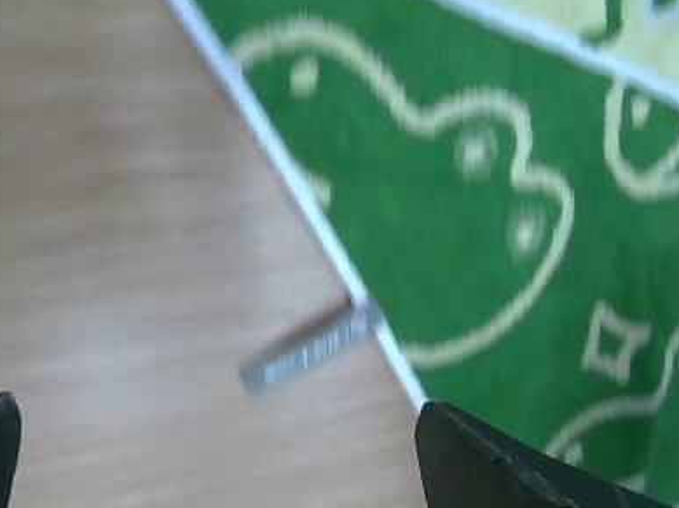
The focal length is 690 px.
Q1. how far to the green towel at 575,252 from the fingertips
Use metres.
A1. The green towel at 575,252 sits 0.227 m from the gripper's fingertips.

